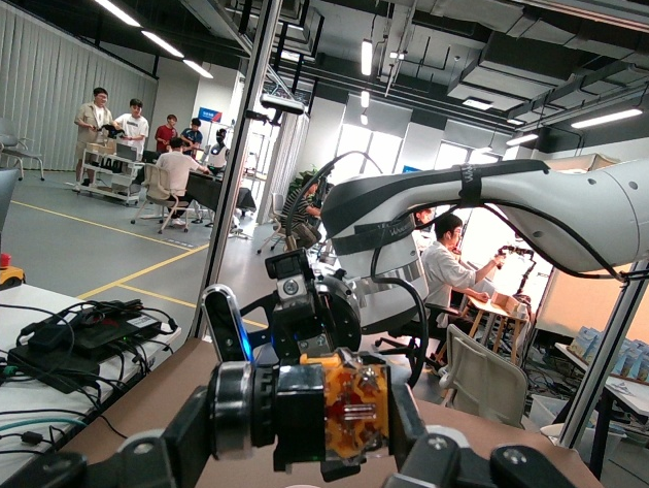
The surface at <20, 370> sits 84.9 cm from the camera.
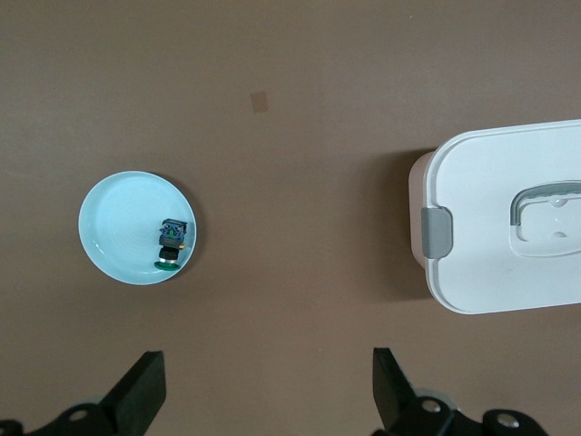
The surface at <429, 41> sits 53.8 cm from the camera.
